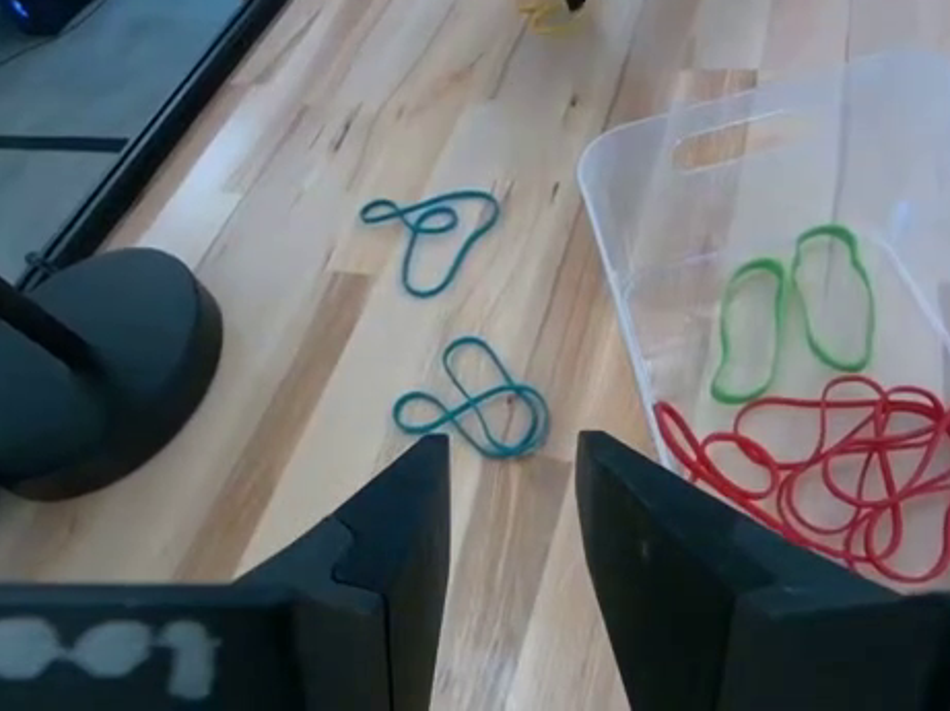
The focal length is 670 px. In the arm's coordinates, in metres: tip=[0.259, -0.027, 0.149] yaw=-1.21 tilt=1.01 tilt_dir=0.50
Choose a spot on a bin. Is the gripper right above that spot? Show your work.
Bin: pixel (827, 196)
Going straight down, the gripper lands at: (589, 669)
Gap right in the image ≈ 0.139 m
Gap up in the image ≈ 0.200 m
Image right, in the arm's axes = (cos(yaw), sin(yaw)) = (cos(-1.21), sin(-1.21)) = (0.353, -0.936)
Image up, in the arm's axes = (-sin(yaw), cos(yaw)) = (0.936, 0.353)
Move = gap right * image right + gap up * image up = 0.139 * (0.353, -0.936) + 0.200 * (0.936, 0.353) = (0.236, -0.060) m
Target = tip + move = (0.259, -0.027) + (0.236, -0.060) = (0.495, -0.087) m
Length of the move = sqrt(0.236^2 + (-0.060)^2) = 0.244 m
Lined up (within 0.02 m)? 0.244 >= 0.02, so no
